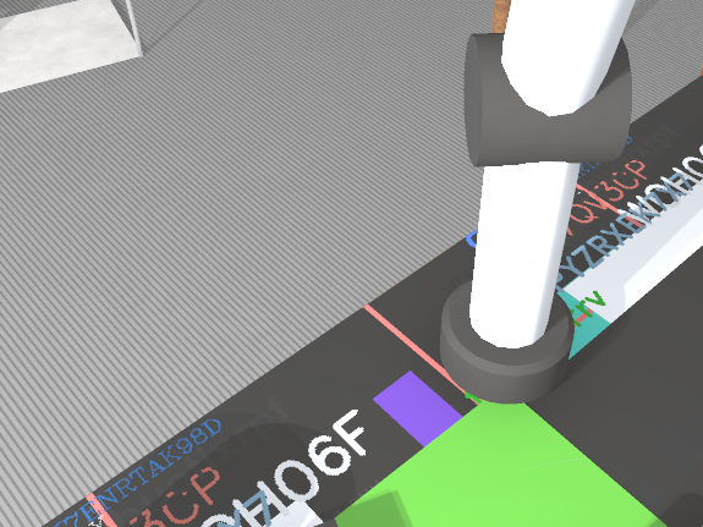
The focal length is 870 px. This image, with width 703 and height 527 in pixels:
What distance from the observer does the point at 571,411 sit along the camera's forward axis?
0.488m

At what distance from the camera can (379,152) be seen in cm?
161.6

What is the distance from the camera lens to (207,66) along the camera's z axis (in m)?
1.821

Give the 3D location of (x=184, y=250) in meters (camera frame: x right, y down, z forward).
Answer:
(-0.276, -0.023, 1.455)

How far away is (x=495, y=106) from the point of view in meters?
0.353

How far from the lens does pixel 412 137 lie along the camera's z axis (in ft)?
5.391

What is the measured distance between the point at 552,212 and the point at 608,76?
0.075 meters

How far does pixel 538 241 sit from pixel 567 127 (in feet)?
0.244

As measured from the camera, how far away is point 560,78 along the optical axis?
0.331 m

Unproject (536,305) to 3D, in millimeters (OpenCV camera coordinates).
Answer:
(97, 22, 452)

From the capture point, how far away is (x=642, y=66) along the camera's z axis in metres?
1.788

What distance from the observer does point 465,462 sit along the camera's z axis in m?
0.468

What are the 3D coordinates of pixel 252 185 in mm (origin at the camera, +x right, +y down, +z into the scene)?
(-176, -140, 1562)

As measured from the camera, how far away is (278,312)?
1.356m
